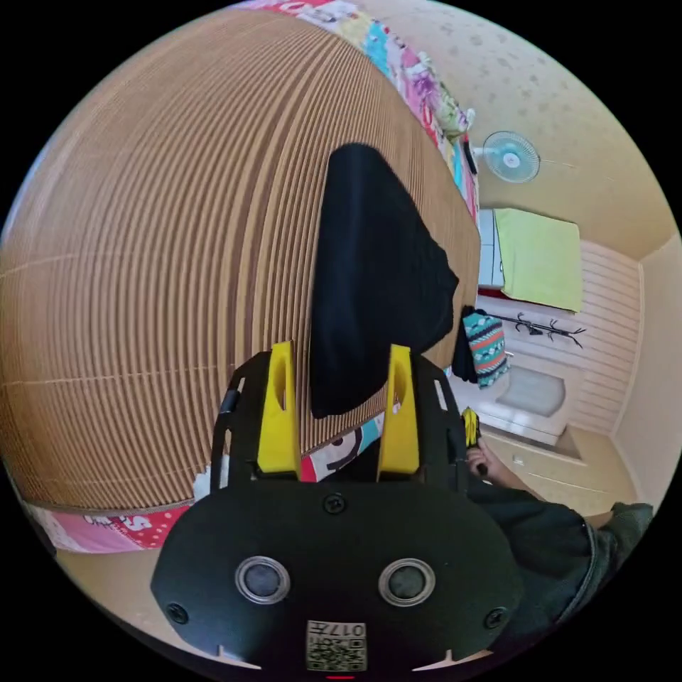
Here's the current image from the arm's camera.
which one is more distant the spot at pixel (x=320, y=280) or the spot at pixel (x=482, y=347) Answer: The spot at pixel (x=482, y=347).
Which object, the spot at pixel (x=163, y=387) or the spot at pixel (x=486, y=342), has more distance to the camera? Answer: The spot at pixel (x=486, y=342).
Compute the depth of the spot at pixel (x=320, y=288) in camera coordinates. I need it in metres. Answer: 0.197 metres.
I'm wondering how far the spot at pixel (x=320, y=280) is from the spot at pixel (x=482, y=347). I need it in metres. Answer: 0.827 metres.
Along the viewing direction, how far away is the spot at pixel (x=323, y=320), in metres? Answer: 0.203 metres.
Report the depth value at the spot at pixel (x=313, y=304). I need it in metres. Answer: 0.202 metres.
